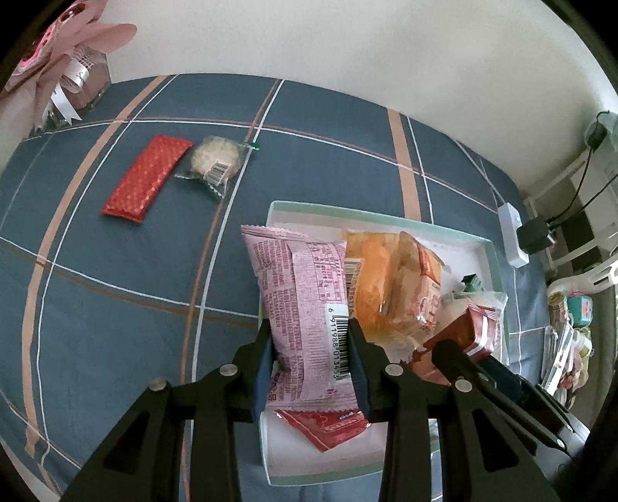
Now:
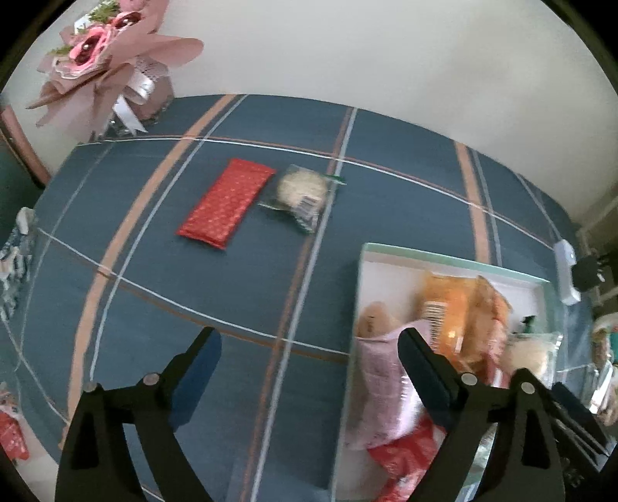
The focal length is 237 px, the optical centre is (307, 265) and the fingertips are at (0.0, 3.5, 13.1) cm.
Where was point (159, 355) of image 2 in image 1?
[92, 338]
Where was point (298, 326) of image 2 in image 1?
[210, 292]
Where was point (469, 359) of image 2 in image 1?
[397, 319]
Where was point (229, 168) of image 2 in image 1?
[150, 145]
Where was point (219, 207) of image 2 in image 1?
[138, 182]
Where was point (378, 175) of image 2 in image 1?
[298, 140]
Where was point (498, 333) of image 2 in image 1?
[428, 289]
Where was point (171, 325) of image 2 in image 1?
[100, 305]
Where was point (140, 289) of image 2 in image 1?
[73, 273]
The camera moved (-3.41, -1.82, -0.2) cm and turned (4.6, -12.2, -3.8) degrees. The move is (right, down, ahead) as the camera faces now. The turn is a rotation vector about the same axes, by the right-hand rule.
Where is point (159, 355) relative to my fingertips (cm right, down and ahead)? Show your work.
In image 1: (92, 338)
Lens distortion: too large to triangulate
Depth by eye ≈ 17.6 cm
Right of the camera ≈ -13.7 cm
Down from the camera ≈ 8.3 cm
Offset = (right, down, depth) − fingertips = (-13.7, 8.3, 17.6) − (0.0, 3.5, 13.1) = (-13.7, 4.8, 4.5) cm
Would the fingertips close on that exact spot? no
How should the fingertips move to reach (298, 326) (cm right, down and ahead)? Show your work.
In image 1: (210, 292)
Lens distortion: too large to triangulate
Depth by eye ≈ 19.7 cm
Right of the camera = (x − centre x) × depth / focal length = (298 − 307) × 19.7 / 237 = -0.7 cm
Down from the camera = (y − centre y) × depth / focal length = (326 − 265) × 19.7 / 237 = 5.1 cm
Offset = (right, down, depth) − fingertips = (-0.7, 5.1, 19.7) − (0.0, 3.5, 13.1) = (-0.7, 1.6, 6.6) cm
Would the fingertips close on that exact spot? no
